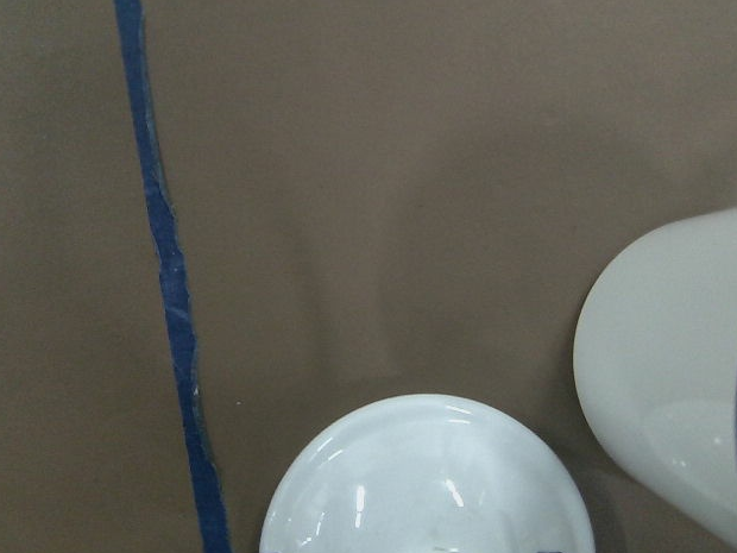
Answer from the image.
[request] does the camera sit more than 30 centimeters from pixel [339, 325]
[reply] no
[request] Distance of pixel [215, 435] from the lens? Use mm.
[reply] It's about 193 millimeters away.
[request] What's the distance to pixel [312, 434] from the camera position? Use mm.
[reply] Maybe 193 millimeters.
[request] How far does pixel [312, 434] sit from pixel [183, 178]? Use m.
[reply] My estimate is 0.10 meters.
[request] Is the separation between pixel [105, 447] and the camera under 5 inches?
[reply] no
